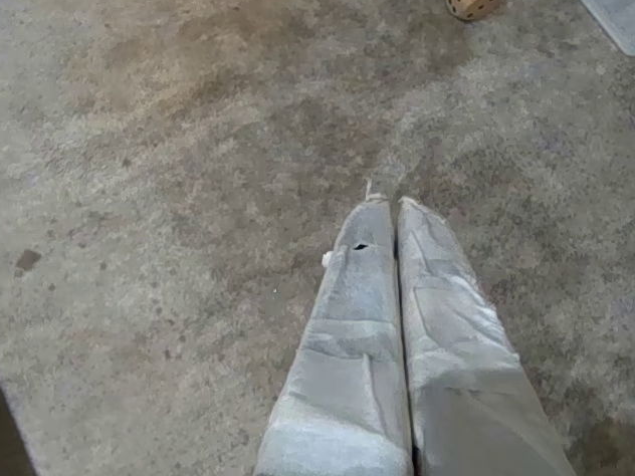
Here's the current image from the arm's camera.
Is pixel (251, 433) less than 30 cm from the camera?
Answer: no
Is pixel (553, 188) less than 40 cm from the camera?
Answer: no
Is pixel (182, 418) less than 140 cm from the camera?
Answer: yes
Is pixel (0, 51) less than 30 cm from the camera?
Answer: no
